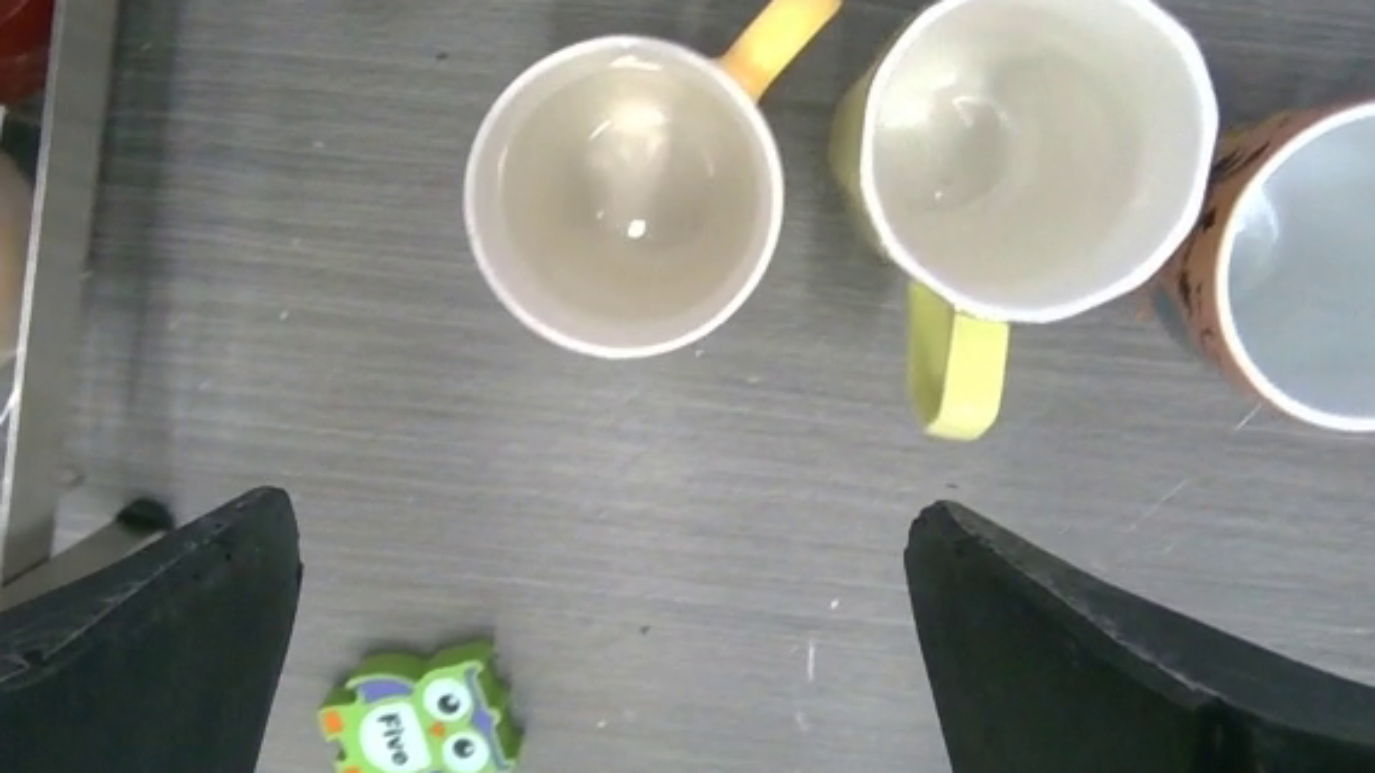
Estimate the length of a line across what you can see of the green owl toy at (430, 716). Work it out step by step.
Actual size ≈ 7.0 cm
Edges: (333, 745), (507, 694)
Size in pixels = sqrt((507 - 333)^2 + (745 - 694)^2) = 181 px
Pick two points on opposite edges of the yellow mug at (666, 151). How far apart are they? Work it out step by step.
Actual size ≈ 7.5 cm
Edges: (629, 37), (721, 322)
Size in pixels = sqrt((721 - 629)^2 + (322 - 37)^2) = 299 px
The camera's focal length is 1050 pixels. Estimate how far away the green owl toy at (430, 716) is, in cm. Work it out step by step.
Depth = focal length * actual size / size in pixels = 1050 * 7.0 / 181 = 40.6 cm
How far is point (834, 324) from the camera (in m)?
0.373
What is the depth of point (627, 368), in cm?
38.1
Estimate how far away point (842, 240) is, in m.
0.366
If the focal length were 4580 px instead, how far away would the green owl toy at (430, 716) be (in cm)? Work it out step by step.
Depth = focal length * actual size / size in pixels = 4580 * 7.0 / 181 = 177.1 cm
